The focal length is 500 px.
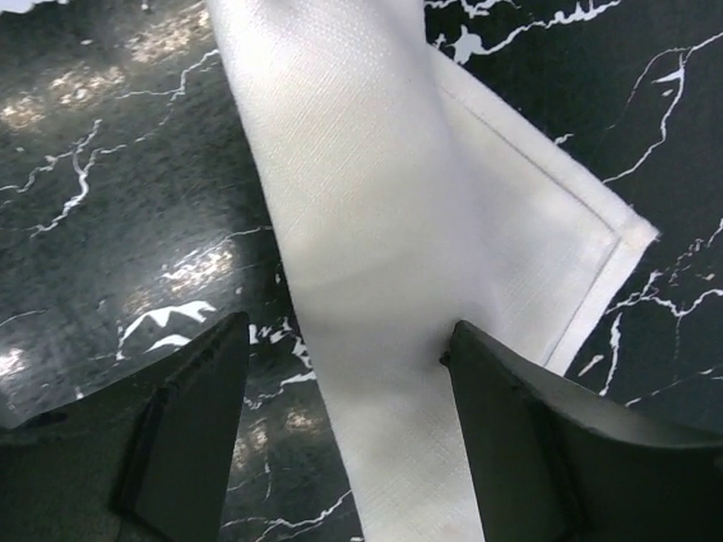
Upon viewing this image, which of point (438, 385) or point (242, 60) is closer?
point (242, 60)

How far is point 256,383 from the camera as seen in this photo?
0.18m

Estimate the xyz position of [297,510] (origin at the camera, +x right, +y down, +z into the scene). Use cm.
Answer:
(-2.5, 9.5, 19.8)

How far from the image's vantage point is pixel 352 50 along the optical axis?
13.4 centimetres

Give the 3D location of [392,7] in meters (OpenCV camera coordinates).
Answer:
(0.008, -0.073, 0.136)

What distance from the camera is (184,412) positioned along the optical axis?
94 millimetres

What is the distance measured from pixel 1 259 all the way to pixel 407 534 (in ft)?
0.55

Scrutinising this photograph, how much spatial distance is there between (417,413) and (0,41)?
172 mm

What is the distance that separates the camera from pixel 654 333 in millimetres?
186

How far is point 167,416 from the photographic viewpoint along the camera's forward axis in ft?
0.28

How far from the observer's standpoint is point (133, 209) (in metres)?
0.16

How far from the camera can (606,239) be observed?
0.17 meters

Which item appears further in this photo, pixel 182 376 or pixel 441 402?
pixel 441 402

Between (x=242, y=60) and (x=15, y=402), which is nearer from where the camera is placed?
(x=242, y=60)

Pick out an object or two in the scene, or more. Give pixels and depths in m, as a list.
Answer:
- napkin (574, 228): 0.170 m
- roll (357, 248): 0.149 m

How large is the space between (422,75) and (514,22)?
0.122ft

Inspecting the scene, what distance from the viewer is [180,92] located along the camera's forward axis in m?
0.15

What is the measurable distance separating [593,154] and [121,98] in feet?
0.50
